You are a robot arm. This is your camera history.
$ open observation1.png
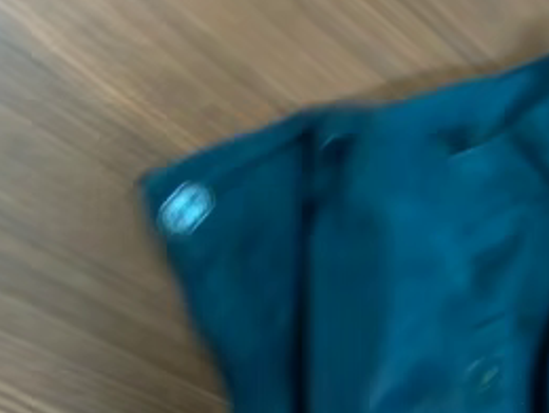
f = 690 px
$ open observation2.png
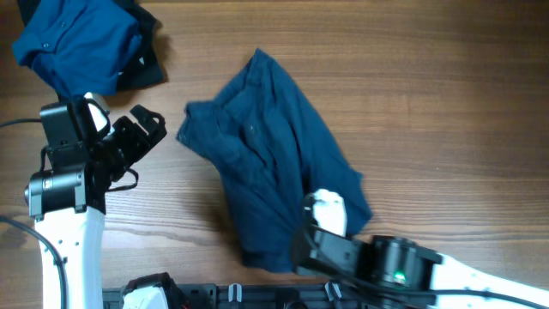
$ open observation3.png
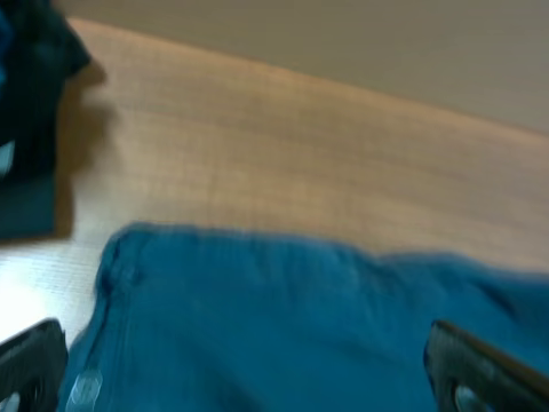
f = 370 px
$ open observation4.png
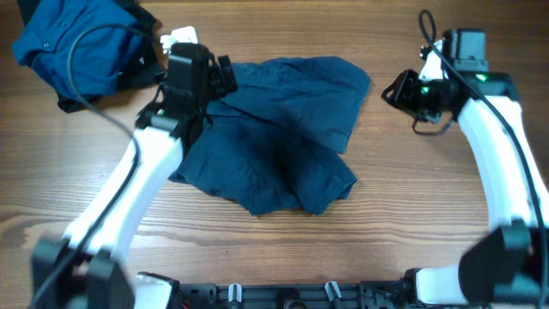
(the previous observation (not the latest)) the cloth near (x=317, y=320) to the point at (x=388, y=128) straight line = 22.6 cm
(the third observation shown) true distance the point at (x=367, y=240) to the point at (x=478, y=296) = 10.7 cm
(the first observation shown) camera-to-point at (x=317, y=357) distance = 32.7 cm
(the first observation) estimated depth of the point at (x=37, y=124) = 28.8 cm
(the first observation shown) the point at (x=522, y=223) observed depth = 39.8 cm
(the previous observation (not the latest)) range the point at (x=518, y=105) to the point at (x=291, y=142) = 26.1 cm
